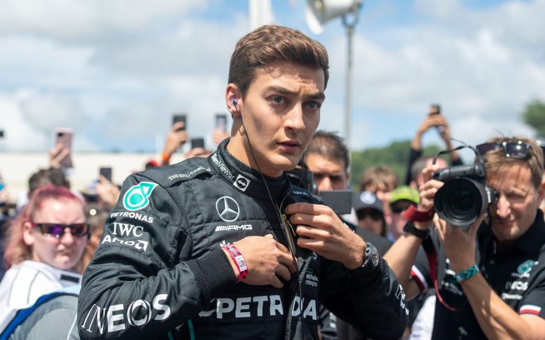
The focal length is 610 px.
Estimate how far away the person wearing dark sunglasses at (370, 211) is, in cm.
500.0
